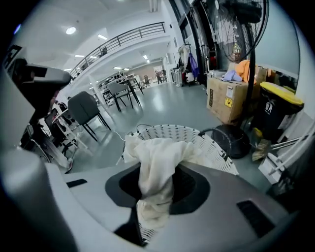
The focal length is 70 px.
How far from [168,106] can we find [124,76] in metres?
4.825

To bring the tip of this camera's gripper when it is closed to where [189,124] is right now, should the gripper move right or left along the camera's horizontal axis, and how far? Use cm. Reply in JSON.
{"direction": "right", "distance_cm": 40.6}

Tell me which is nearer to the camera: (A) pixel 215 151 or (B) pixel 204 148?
(A) pixel 215 151

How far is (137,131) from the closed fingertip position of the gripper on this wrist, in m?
0.967

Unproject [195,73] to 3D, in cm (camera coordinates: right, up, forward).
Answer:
(123.5, 163.0, 205.9)

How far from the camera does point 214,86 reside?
730mm

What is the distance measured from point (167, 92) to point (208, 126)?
1929mm

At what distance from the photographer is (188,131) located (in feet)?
0.995

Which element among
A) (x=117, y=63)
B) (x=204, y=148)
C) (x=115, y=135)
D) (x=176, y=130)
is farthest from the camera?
(x=117, y=63)

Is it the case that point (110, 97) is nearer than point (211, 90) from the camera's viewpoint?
No

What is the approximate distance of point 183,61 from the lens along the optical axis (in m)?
2.496

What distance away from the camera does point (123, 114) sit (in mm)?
1805

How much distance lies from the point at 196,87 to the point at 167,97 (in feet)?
3.841

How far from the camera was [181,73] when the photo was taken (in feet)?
7.961

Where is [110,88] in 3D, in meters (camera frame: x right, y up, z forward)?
(-1.115, 0.799, 1.497)

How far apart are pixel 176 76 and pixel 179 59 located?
896 mm

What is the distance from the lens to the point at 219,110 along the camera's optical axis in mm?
783

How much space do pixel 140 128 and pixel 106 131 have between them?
80.6 centimetres

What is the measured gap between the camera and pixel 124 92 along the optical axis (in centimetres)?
179.0

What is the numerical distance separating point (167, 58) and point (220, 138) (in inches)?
200.94

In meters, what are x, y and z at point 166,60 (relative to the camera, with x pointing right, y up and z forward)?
(0.501, 4.014, 4.001)

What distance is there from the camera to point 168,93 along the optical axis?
2297 mm

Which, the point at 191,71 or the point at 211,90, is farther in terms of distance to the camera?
the point at 191,71

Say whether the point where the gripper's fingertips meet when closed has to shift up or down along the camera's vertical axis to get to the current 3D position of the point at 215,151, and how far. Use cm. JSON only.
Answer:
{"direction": "down", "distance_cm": 4.5}

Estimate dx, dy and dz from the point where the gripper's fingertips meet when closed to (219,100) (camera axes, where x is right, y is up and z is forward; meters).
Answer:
(0.739, 0.313, 0.626)

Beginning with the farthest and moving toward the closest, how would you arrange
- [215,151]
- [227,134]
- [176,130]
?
[227,134] → [176,130] → [215,151]

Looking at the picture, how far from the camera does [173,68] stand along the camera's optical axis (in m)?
3.467
